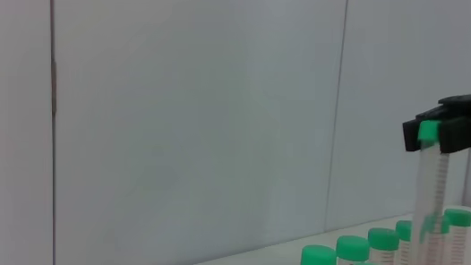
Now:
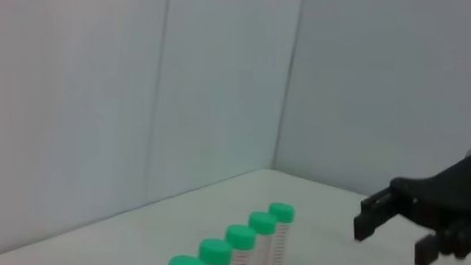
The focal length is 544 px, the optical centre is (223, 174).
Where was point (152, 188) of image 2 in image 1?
[334, 216]
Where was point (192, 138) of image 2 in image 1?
[373, 169]
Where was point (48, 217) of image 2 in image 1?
[240, 235]
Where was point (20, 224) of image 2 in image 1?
[217, 237]
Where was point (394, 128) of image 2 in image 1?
out of view
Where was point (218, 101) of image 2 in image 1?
[400, 133]
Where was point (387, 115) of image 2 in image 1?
out of view
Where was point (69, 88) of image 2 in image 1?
[258, 120]
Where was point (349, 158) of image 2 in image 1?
out of view
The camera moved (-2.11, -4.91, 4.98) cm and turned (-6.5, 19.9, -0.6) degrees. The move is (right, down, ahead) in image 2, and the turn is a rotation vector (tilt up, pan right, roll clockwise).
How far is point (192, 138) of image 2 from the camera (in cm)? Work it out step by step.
Same point in image 1: (373, 169)
Lens distortion: small
Without the rotation = (373, 169) rotated by (6.5, -19.9, 0.6) degrees = (181, 108)
Shift in y = 108 - 138 = -30 px
Pixels from centre = 108 - 174 = -66 px
Depth = (focal length * move down - pixels from centre * move ahead) / shift = (544 * (-4.91) - (-66) * 4.98) / (-30) = (-2671.04 - (-328.68)) / (-30) = -2342.36 / (-30) = 78.1 cm
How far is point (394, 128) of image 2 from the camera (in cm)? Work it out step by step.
Same point in image 1: out of view, so can't triangulate
Estimated depth ~ 91.7 cm
